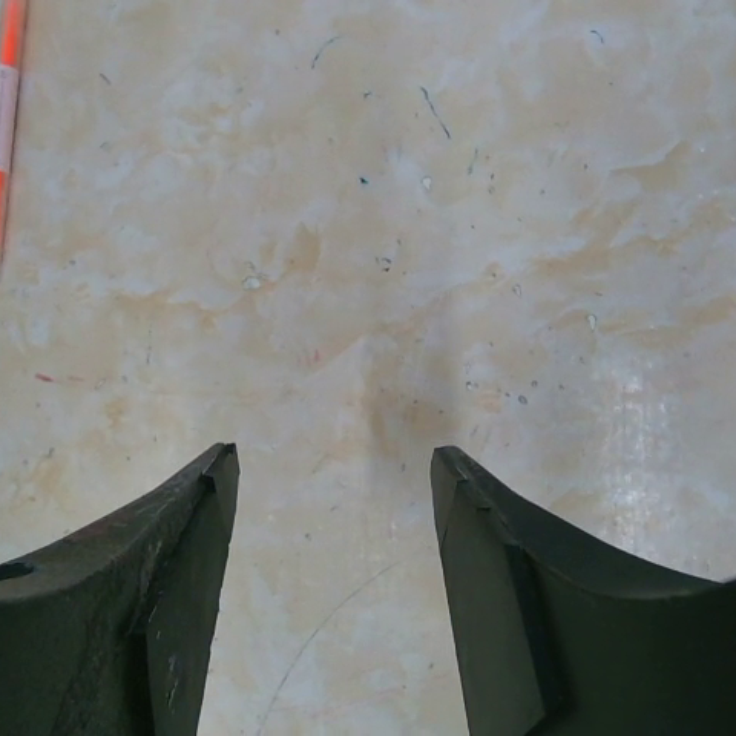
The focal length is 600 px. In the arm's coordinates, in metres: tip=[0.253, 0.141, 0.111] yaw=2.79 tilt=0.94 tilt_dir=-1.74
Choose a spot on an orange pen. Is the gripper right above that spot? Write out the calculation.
Orange pen: pixel (8, 88)
Going straight down, the gripper lands at: (397, 433)
Error right in the picture ≈ -0.182 m
Error up in the picture ≈ 0.158 m
Picture right, in the arm's axes = (cos(yaw), sin(yaw)) = (cos(2.79), sin(2.79)) = (-0.939, 0.344)
Picture up, in the arm's axes = (-sin(yaw), cos(yaw)) = (-0.344, -0.939)
Move = error right × picture right + error up × picture up = -0.182 × (-0.939, 0.344) + 0.158 × (-0.344, -0.939) = (0.117, -0.211) m
Target = tip + move = (0.253, 0.141) + (0.117, -0.211) = (0.370, -0.070) m
Distance to move = √(0.117² + (-0.211)²) = 0.241 m
Lined up (within 0.02 m)? 0.241 ≥ 0.02, so no
